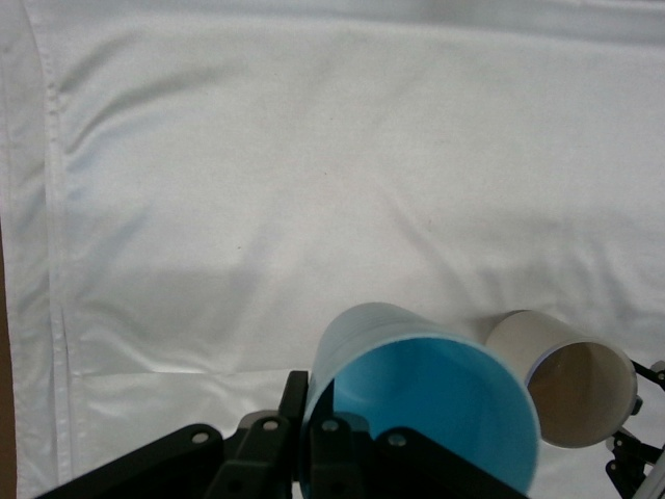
**Question:** What's the camera's distance to the point at 271,442? No need to be exact.
**Answer:** around 110 mm

**Question:** What's the camera's distance to the point at 205,412? No need to be exact.
**Answer:** around 389 mm

**Question:** What's the camera's distance to the point at 638,101? No need to be exact.
**Answer:** around 363 mm

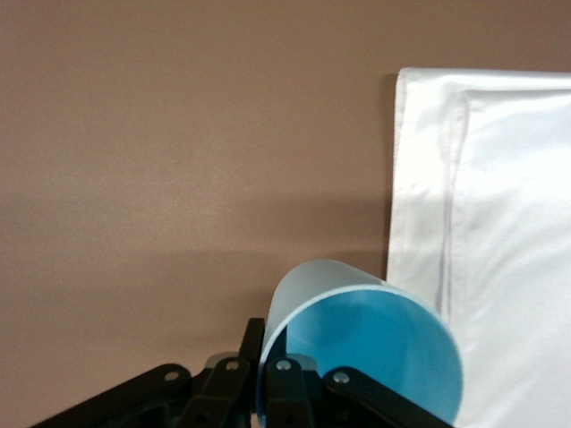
**Question:** What's the camera's distance to the point at 446,49? No need to be exact.
**Answer:** around 255 mm

**Question:** What's the camera's distance to the point at 418,358? No need to be exact.
**Answer:** around 156 mm

**Question:** What's the camera's distance to the point at 184,167? No need to be exact.
**Answer:** around 253 mm

